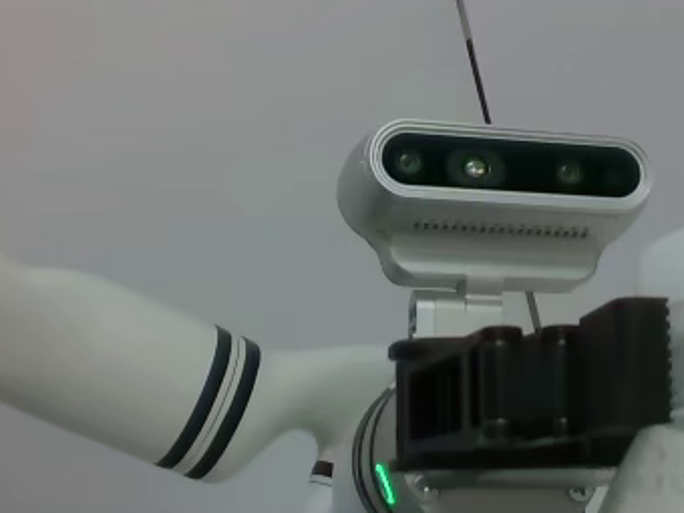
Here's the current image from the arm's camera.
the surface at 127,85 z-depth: 73.0 cm.
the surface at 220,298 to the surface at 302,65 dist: 14.8 cm.
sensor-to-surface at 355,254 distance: 74.2 cm.
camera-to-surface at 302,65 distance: 72.8 cm.
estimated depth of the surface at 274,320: 74.7 cm.
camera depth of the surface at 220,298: 74.6 cm.
